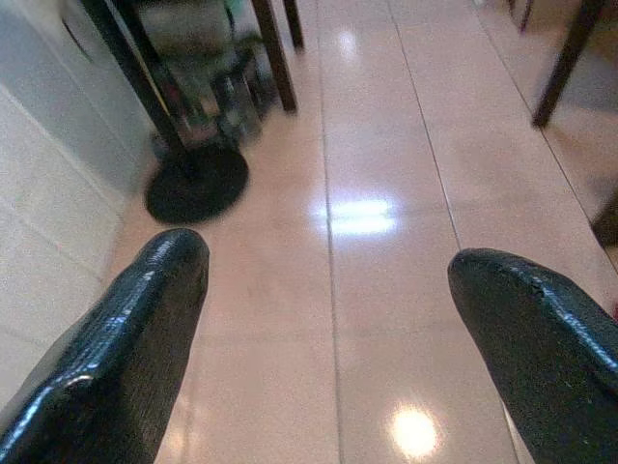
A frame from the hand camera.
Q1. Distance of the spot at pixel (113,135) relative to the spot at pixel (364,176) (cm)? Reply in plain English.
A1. 69.0 cm

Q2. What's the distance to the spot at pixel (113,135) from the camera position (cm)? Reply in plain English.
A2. 106.9 cm, roughly.

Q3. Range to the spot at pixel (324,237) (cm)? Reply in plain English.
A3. The camera is 97.3 cm from the spot at pixel (324,237).

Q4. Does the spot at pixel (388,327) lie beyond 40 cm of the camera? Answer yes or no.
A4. yes

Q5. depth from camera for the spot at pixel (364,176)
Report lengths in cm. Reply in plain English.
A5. The depth is 104.6 cm.

